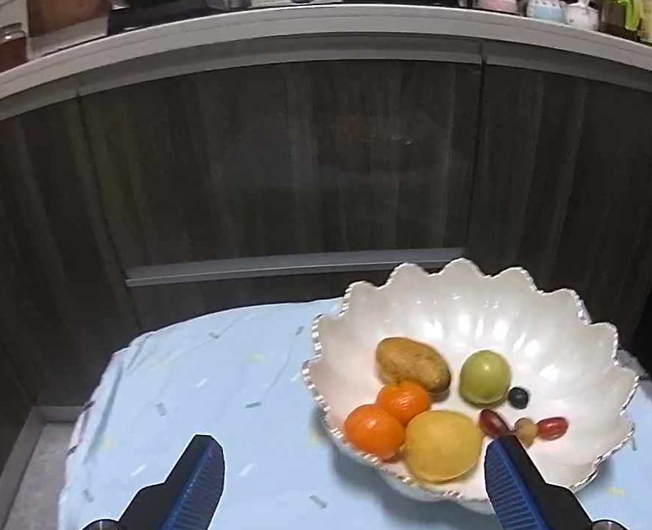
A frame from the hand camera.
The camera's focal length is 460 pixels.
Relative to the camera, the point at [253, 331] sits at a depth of 0.49 metres.
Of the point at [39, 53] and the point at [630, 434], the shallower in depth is the point at [630, 434].
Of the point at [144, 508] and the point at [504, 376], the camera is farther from the point at [504, 376].
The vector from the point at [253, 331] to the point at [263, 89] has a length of 0.33 metres.
